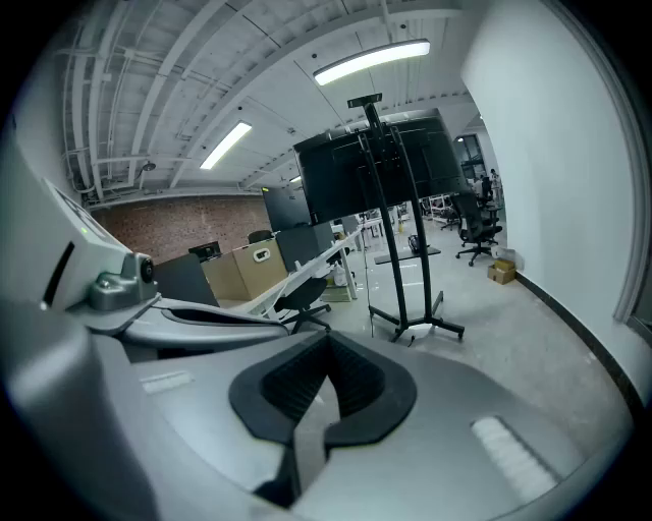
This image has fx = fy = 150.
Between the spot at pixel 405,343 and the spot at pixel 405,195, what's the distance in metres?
1.04
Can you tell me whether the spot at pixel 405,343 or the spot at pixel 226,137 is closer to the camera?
spot at pixel 405,343
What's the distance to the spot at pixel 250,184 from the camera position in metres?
3.63
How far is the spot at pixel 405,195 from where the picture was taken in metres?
0.90
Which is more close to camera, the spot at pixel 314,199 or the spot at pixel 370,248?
spot at pixel 314,199
